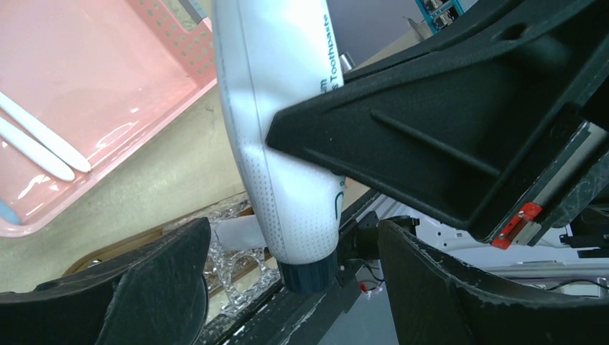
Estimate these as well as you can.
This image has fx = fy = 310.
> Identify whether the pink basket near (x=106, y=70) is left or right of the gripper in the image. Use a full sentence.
With respect to the fingers, the pink basket near (x=106, y=70) is located on the left.
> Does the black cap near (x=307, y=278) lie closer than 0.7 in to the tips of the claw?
No
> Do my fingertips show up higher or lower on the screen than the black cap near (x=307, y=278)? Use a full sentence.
The fingertips are higher in the image.
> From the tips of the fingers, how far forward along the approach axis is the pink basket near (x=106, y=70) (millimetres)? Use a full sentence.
To be level with the pink basket near (x=106, y=70), the gripper must still advance 243 mm.
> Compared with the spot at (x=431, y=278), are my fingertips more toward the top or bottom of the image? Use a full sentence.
The fingertips are closer to the top edge than the spot at (x=431, y=278).
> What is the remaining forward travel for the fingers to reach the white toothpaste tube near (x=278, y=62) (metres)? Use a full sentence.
In the gripper's forward direction, the gap from the tips to the white toothpaste tube near (x=278, y=62) measures 0.012 m.
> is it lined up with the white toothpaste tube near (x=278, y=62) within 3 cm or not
No
